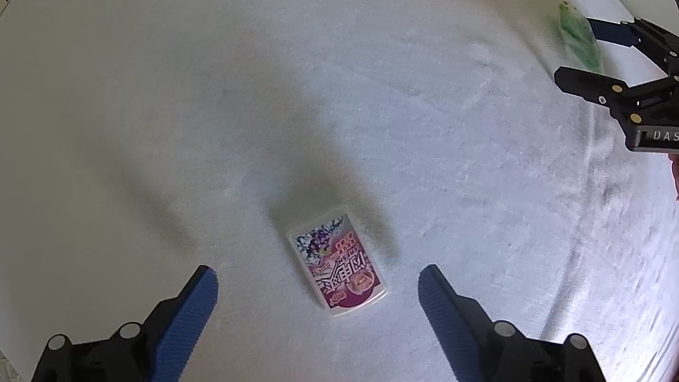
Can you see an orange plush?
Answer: No.
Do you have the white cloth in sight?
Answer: Yes.
